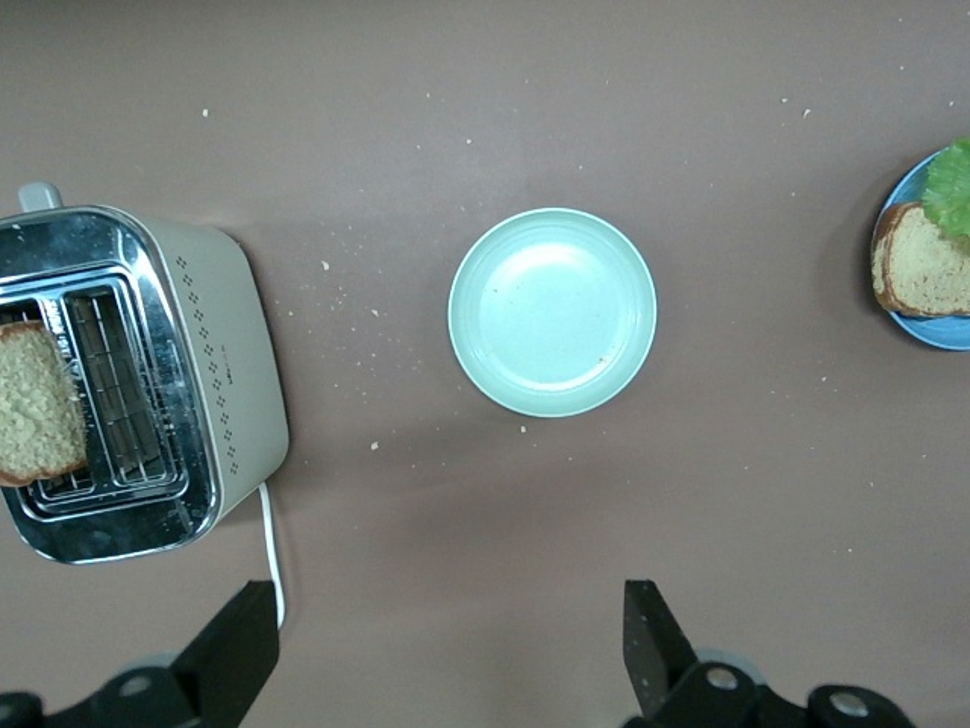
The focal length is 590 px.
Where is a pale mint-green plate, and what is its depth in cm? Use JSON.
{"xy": [555, 313], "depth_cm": 57.4}
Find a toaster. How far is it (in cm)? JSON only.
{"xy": [228, 349], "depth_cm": 46.6}
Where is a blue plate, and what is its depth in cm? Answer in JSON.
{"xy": [940, 331], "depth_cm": 57.2}
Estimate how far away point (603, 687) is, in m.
0.641
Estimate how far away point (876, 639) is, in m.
0.639
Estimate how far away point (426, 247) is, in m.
0.569
